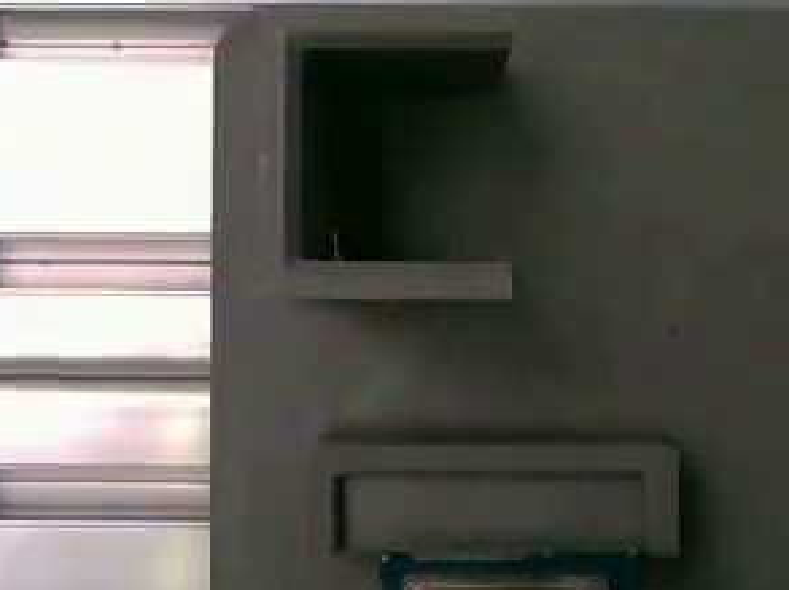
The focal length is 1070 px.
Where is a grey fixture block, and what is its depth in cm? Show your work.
Position in the image: (451, 494)
Opposite edges: (313, 495), (677, 498)
Size in pixels = √((677 − 313)² + (498 − 495)²) = 364 px
Physical size ≈ 5.7 cm
Distance from the camera = focal length × physical size ÷ size in pixels = 1070 × 5.7 ÷ 364 = 16.8 cm
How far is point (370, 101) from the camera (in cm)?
17.7
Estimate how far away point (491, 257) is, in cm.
17.9
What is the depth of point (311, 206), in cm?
14.7
